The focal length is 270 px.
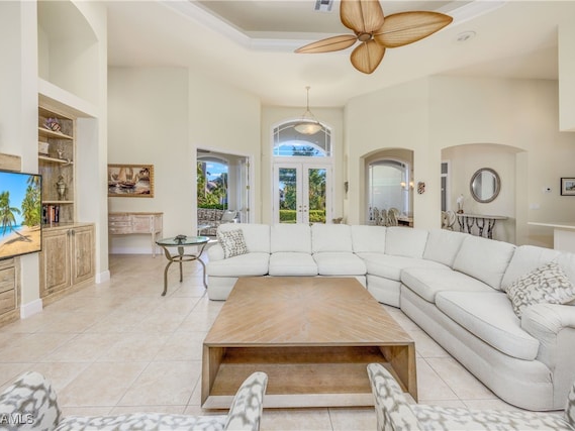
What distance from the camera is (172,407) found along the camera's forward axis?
1.71 m

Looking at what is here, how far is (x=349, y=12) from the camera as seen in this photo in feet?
7.79

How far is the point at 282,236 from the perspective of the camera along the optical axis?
419 centimetres

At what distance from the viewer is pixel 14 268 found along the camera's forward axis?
2825 millimetres

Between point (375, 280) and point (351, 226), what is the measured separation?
113cm

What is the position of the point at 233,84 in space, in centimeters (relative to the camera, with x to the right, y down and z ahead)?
(-129, -316, 655)

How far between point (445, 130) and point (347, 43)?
152 inches

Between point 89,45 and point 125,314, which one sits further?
point 89,45

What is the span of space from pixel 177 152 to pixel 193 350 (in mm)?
4724

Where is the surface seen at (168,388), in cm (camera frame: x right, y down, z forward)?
(-82, 119, 188)

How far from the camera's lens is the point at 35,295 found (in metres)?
3.07

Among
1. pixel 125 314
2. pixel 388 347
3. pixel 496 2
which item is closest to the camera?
pixel 388 347

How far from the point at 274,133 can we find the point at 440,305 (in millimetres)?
6733

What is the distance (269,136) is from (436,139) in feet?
14.2

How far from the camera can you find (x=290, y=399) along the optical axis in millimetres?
1645

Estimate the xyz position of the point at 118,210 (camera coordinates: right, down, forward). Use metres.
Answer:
(-3.72, -0.11, 6.00)

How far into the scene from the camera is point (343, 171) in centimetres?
796

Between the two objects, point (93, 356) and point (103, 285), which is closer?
point (93, 356)

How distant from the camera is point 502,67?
5280mm

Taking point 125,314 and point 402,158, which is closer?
point 125,314

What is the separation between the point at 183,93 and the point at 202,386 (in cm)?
593

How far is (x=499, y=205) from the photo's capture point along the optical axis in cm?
713

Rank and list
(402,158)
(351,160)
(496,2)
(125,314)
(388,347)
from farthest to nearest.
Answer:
(402,158) > (351,160) > (496,2) > (125,314) > (388,347)
